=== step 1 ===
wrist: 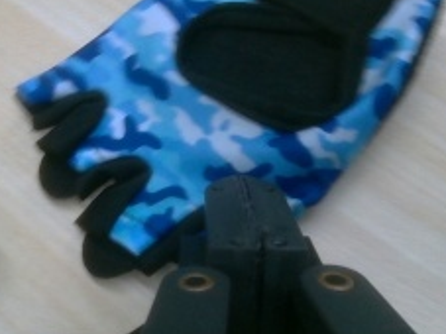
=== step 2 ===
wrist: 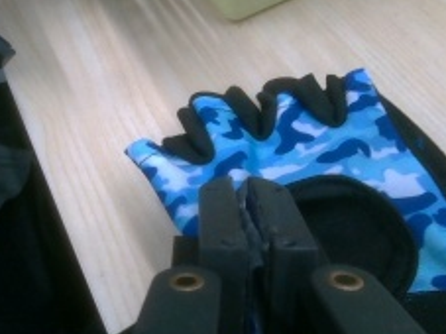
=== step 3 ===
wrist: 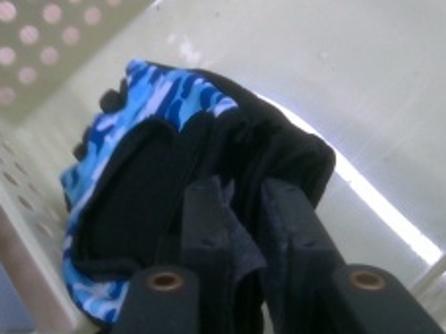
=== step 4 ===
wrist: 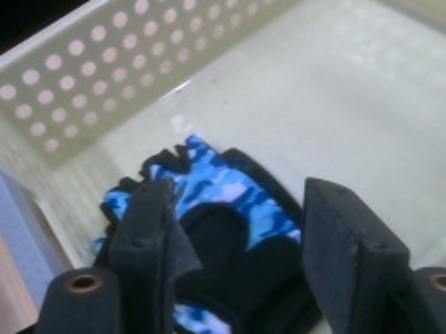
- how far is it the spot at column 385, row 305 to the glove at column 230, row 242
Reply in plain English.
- A string stretched from the spot at column 385, row 305 to the glove at column 230, row 242 would measure 13.6 cm.
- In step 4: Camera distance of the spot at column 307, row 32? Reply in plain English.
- Along the camera's viewing axis, the spot at column 307, row 32 is 30.4 cm out.
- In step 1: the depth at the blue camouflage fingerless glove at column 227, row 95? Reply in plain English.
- The depth of the blue camouflage fingerless glove at column 227, row 95 is 11.4 cm.
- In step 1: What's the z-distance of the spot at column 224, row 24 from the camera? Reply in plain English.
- Along the camera's viewing axis, the spot at column 224, row 24 is 12.5 cm out.
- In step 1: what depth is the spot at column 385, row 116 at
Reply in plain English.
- The distance from the camera to the spot at column 385, row 116 is 13.3 cm.
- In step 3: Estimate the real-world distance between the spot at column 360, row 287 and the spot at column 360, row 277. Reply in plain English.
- Taking depth into account, the spot at column 360, row 287 and the spot at column 360, row 277 are 0.3 cm apart.
